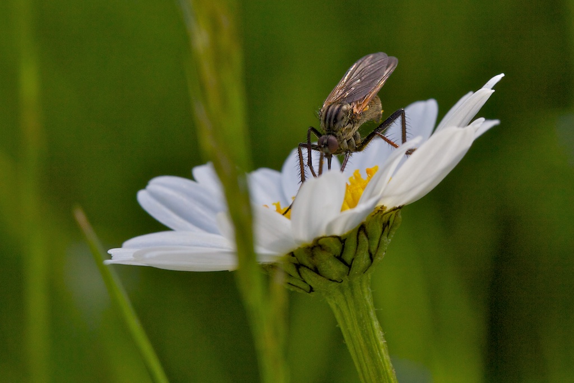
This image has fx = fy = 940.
1. From the camera, how far is the daisy flower near (x=309, y=200)?
~6.0 cm
2. How far is the fly from me, looking through this camera?
~8.1 cm
3. How far back is the point at (x=334, y=54) relative to the point at (x=424, y=129), as seen by the camera?
~2.4 cm
4. Who is nearer to the camera, the point at (x=211, y=37) or the point at (x=431, y=246)?
the point at (x=211, y=37)
5. Say how far the fly near (x=352, y=113) is from the daisy flower near (x=309, y=200).
~2.3 cm
